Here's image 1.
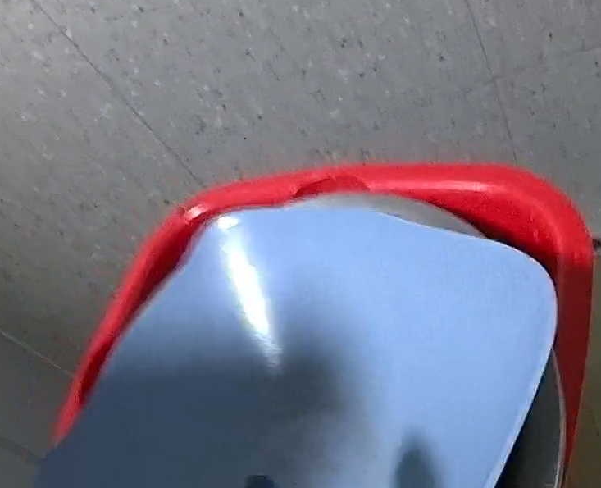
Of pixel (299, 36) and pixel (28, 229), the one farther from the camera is pixel (28, 229).
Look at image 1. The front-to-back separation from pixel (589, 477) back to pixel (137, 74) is 0.677 metres.
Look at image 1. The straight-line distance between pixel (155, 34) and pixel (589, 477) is 0.852 metres.
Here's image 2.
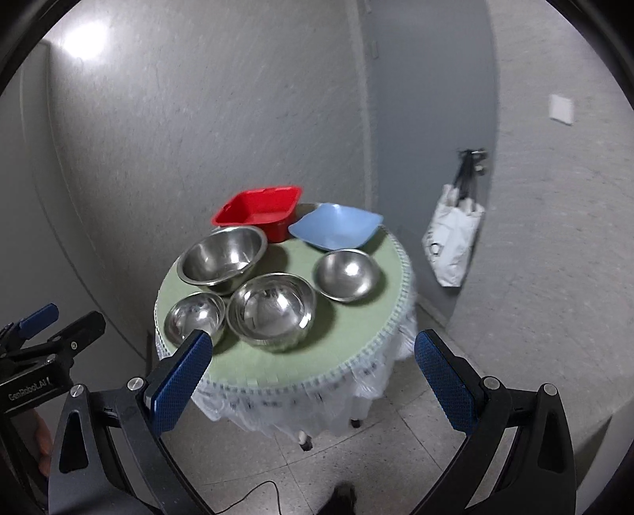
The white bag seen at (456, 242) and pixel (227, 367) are 0.987 metres apart.
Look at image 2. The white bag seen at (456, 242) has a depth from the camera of 0.917 metres.
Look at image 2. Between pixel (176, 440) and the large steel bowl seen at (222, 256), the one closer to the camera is the large steel bowl seen at (222, 256).
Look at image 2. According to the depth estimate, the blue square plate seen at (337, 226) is 0.585 metres from the camera.
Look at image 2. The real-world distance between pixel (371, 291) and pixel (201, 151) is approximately 1.131 metres.
